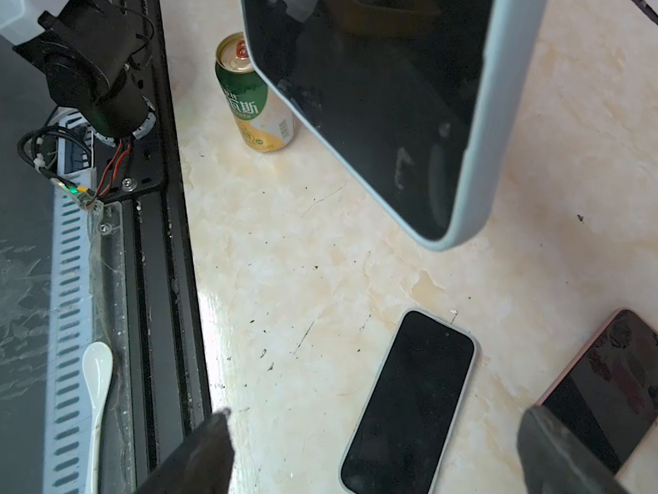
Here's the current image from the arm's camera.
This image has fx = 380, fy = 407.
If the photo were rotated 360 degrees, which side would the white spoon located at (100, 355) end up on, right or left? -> Left.
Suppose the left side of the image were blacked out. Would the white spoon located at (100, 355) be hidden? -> Yes.
